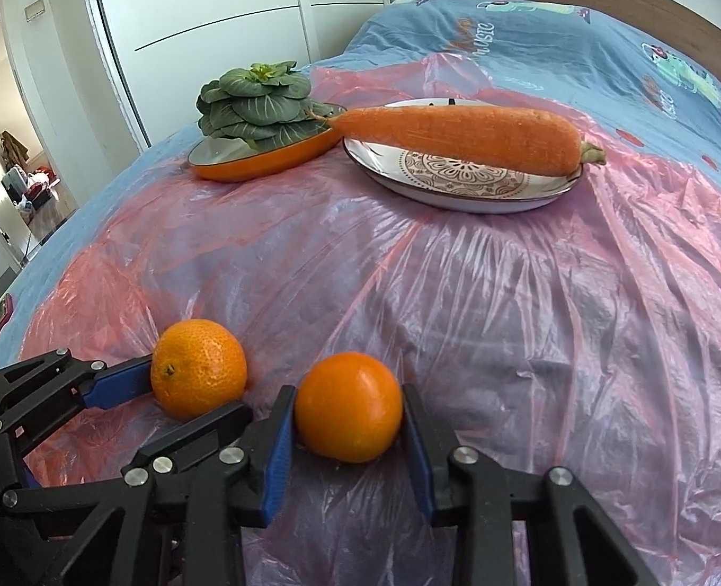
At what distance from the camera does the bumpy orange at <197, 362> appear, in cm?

11.1 cm

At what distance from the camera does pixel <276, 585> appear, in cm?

7.1 cm

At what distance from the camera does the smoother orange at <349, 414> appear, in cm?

9.0 cm

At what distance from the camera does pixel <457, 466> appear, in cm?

7.0 cm

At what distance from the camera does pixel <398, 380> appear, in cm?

11.6 cm

